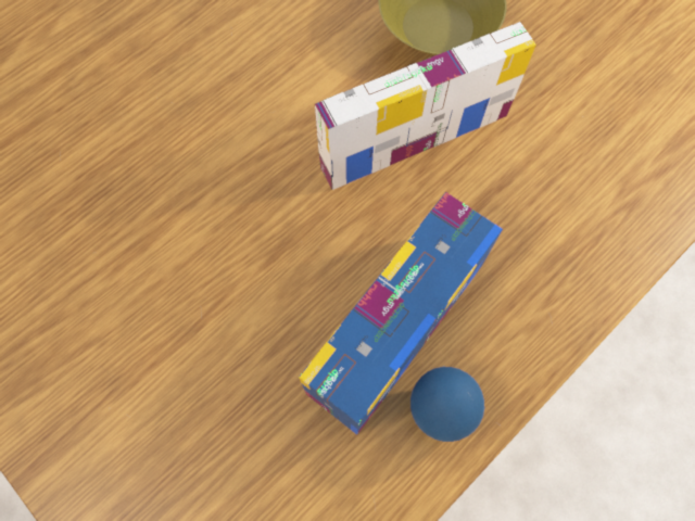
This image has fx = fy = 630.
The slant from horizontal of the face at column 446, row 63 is 0°.
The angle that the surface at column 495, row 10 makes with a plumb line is 36°.
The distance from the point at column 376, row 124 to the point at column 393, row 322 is 196 mm.
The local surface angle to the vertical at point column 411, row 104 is 0°.
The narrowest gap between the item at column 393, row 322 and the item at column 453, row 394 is 16 mm.
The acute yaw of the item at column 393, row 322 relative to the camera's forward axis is 38°.
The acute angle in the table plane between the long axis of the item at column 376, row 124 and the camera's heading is 66°.
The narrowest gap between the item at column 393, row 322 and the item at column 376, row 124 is 92 mm.
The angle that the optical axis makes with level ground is 69°.
